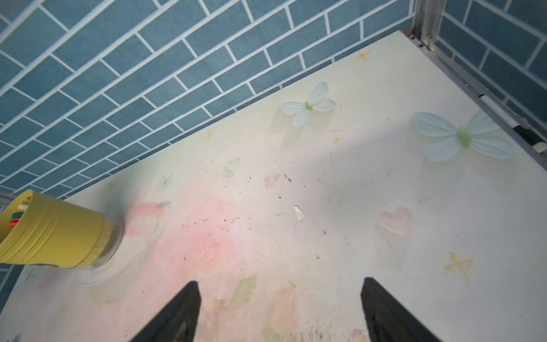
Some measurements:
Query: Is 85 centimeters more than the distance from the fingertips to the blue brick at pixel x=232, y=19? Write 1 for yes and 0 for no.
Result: 1
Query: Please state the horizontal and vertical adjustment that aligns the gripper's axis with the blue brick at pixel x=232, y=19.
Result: left: 8.2 centimeters; up: 16.9 centimeters
